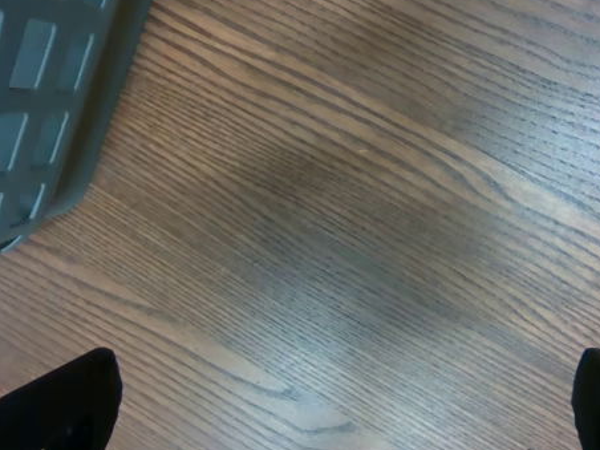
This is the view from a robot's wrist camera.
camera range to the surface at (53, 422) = 7.9 centimetres
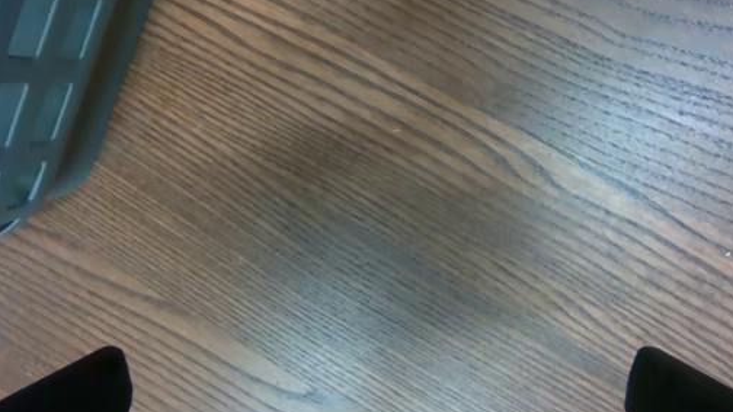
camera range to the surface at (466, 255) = 21.8 centimetres
